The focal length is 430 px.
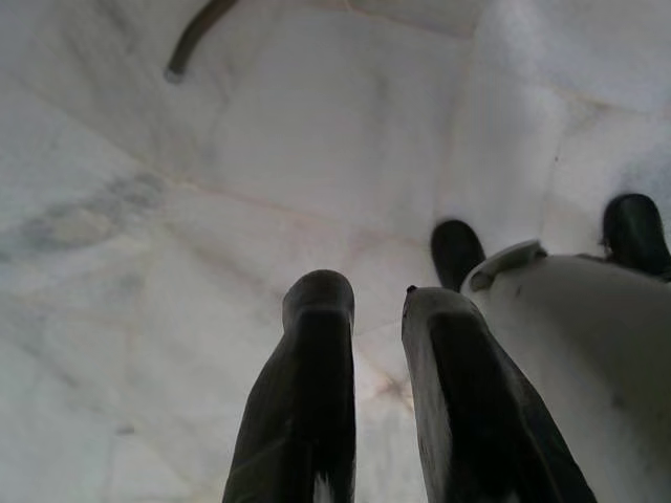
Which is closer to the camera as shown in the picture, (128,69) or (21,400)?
(128,69)

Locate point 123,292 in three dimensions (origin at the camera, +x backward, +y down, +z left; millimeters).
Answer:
(-710, 70, 359)

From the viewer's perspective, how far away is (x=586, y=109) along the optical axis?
0.59 m

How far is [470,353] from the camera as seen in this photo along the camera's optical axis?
68mm

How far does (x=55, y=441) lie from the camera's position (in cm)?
78.7

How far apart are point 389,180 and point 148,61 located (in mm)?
412

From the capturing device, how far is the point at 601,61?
1.902ft

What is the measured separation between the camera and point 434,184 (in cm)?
62.4

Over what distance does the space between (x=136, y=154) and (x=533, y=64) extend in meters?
0.60

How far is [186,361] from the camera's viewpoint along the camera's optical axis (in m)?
0.71

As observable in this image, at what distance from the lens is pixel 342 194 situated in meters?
0.64

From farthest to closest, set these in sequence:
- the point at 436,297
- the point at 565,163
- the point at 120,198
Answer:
the point at 120,198
the point at 565,163
the point at 436,297

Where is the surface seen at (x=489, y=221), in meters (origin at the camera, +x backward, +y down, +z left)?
(-0.621, -0.043, -0.219)

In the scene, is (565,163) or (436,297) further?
(565,163)

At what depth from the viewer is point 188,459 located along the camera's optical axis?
0.74 m

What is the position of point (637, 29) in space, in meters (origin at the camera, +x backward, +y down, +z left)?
(-0.570, -0.297, -0.401)

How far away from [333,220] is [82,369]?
52.0cm

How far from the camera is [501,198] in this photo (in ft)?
2.02

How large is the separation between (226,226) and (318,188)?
0.16m

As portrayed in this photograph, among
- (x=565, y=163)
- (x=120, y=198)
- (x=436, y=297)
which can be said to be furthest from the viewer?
(x=120, y=198)

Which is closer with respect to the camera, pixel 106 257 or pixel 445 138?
pixel 445 138

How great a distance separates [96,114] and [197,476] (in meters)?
0.63

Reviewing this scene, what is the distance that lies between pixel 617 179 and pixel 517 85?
0.631ft
